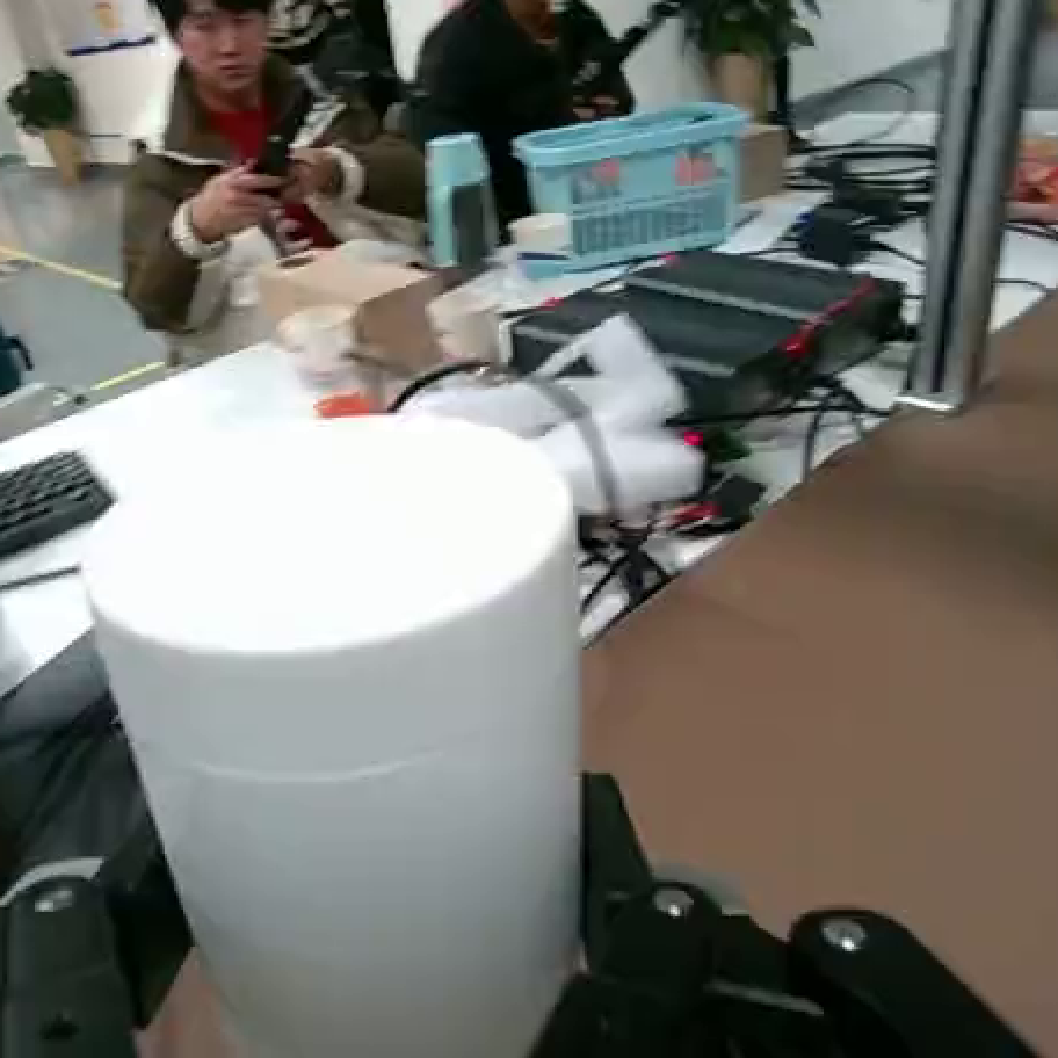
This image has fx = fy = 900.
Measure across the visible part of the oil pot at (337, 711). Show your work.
Real span: about 5.0 cm
Edges: (128, 736), (578, 736)
Span in the image = 578 - 128 = 450 px
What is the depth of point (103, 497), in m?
0.774
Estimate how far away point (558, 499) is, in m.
0.101
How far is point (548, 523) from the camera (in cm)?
9.6
